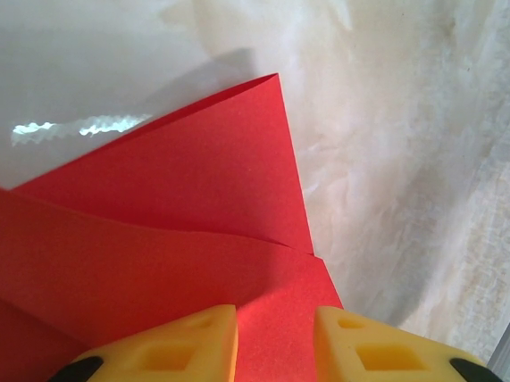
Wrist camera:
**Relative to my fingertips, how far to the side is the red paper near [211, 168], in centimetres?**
1.5 centimetres left

